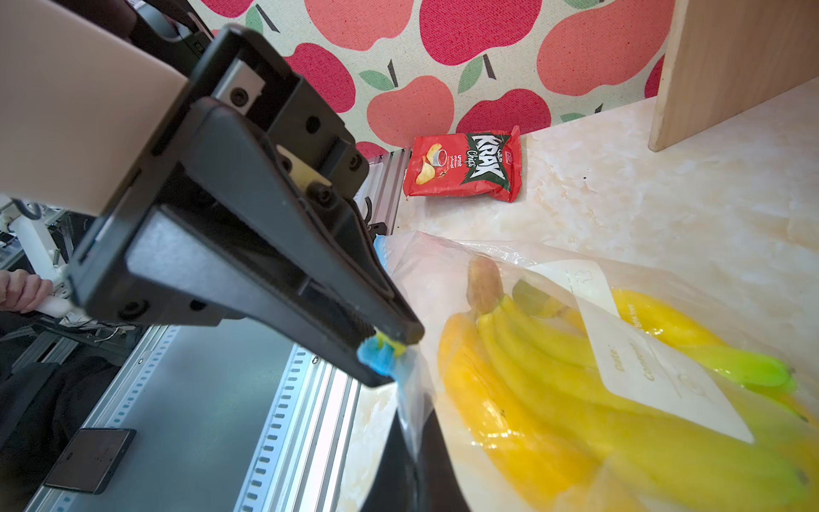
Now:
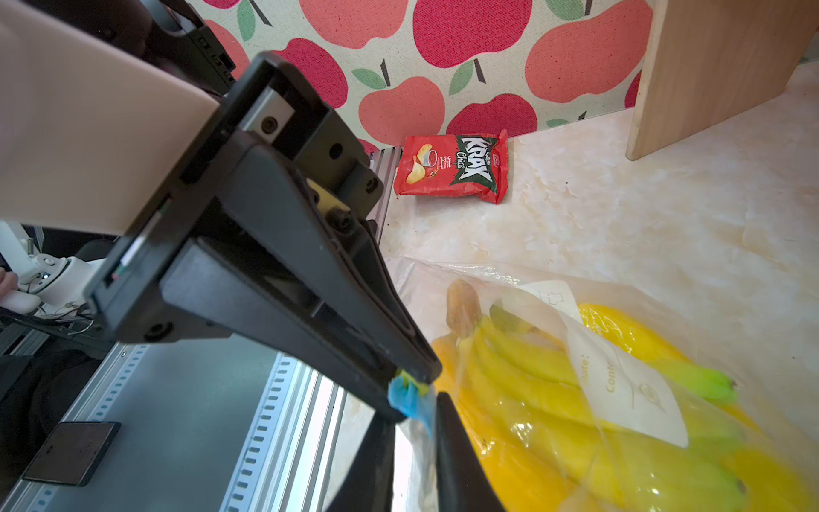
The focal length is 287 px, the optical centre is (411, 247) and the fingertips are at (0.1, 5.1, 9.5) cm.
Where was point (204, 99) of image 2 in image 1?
[171, 72]
